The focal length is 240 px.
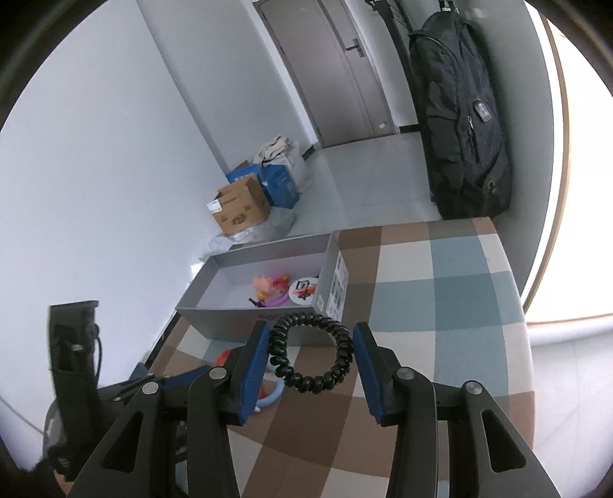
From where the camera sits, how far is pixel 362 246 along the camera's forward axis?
298 mm

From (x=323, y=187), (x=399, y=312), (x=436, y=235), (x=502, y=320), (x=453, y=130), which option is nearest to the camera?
(x=502, y=320)

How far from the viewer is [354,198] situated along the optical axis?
129.6 centimetres

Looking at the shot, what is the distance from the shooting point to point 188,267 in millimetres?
1080

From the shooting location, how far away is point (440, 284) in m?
0.209

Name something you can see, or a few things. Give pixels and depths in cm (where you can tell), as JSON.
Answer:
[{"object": "grey box", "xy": [245, 320], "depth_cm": 20.9}, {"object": "black spiral hair tie", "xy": [311, 353]}, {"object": "checkered cloth", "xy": [441, 307], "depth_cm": 19.2}]

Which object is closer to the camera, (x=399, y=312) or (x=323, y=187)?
(x=399, y=312)

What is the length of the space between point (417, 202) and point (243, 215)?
2.850ft

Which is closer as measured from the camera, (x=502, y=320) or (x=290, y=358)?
(x=502, y=320)

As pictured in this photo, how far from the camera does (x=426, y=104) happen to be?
303mm

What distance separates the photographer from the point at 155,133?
2.755ft

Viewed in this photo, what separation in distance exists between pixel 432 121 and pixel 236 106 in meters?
1.567

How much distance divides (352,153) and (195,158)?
53.42 inches

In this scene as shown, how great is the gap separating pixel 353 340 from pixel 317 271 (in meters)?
0.161

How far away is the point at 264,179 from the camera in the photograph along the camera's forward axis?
1249 mm

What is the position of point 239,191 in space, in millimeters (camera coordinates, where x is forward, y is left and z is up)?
(1066, 358, 362)

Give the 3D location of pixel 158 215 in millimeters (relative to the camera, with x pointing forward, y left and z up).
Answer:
(925, 731, 243)

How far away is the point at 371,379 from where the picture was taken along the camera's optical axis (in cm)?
7.9
